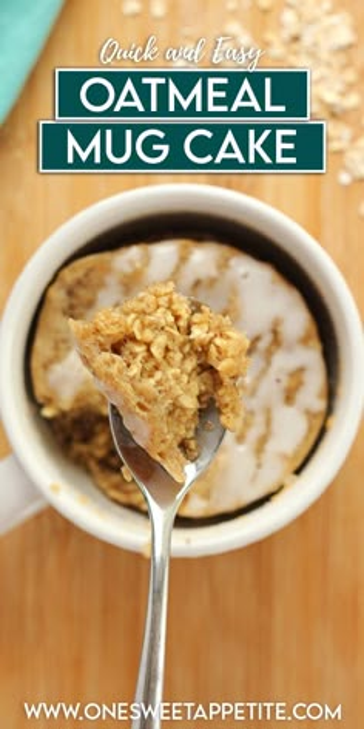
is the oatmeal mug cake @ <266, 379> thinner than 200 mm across Yes
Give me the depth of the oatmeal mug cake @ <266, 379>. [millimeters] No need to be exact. Maybe 474 mm.
